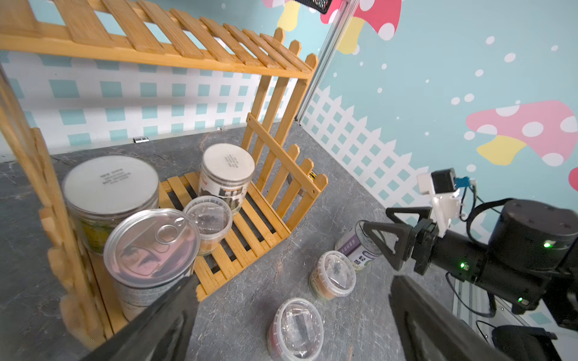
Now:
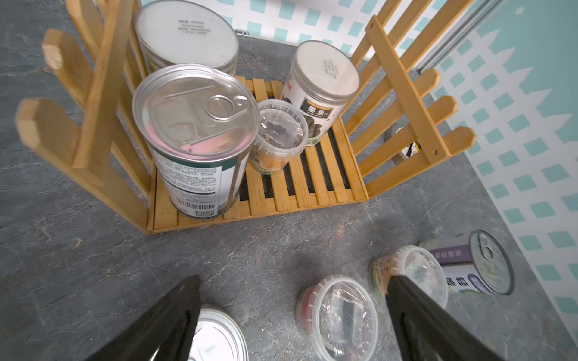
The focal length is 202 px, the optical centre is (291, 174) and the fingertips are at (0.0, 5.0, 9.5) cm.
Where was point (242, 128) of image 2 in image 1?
[188, 240]
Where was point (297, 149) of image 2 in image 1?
[228, 227]
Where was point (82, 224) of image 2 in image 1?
out of view
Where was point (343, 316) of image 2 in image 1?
[299, 327]
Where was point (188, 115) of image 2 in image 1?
[146, 251]
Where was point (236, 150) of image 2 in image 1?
[190, 258]
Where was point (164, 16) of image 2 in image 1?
[86, 178]
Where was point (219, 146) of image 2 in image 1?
[178, 261]
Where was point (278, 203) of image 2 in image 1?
[225, 272]
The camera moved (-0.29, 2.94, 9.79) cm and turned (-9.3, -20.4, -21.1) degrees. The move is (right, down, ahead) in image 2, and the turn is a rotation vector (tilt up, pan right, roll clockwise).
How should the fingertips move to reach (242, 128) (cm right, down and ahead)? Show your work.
Match in image 1: (188, 240)
Lens distortion: small, but non-square pixels can throw off triangulation
Depth ≈ 14.0 cm
Right of the camera ≈ -3.4 cm
Down from the camera ≈ -3.0 cm
From the fingertips = (right, down, depth) - fingertips = (-3.4, -3.0, 14.0) - (0.0, 5.0, 9.5) = (-3.4, -8.0, 4.5) cm
Between the fingers? no
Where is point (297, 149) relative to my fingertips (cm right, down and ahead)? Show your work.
Match in image 1: (228, 227)
Lens distortion: small, but non-square pixels can throw off triangulation
Depth ≈ 21.7 cm
Right of the camera ≈ 0.6 cm
Down from the camera ≈ -2.5 cm
From the fingertips = (right, down, depth) - fingertips = (0.6, -2.5, 21.7) - (0.0, 5.0, 9.5) = (0.6, -7.5, 12.2) cm
Between the fingers? no
